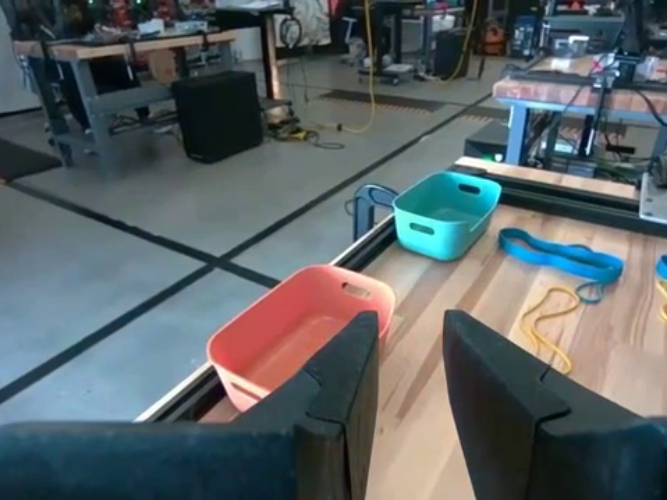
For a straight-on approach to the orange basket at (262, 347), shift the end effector 0.111 m to the left and 0.159 m down.
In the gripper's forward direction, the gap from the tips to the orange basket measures 0.252 m.
